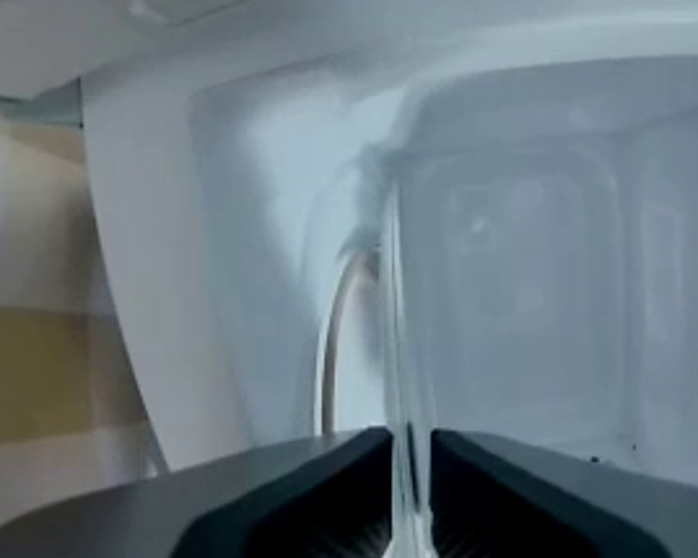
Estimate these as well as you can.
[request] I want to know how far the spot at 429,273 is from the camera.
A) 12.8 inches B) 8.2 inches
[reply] A)
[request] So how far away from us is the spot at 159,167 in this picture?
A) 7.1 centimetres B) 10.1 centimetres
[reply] A)
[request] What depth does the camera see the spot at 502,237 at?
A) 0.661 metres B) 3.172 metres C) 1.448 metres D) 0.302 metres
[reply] D)
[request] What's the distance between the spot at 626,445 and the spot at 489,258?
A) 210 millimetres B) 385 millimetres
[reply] A)
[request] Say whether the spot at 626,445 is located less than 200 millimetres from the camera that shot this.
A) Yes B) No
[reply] B)
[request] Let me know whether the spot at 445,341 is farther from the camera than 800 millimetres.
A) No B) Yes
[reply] A)
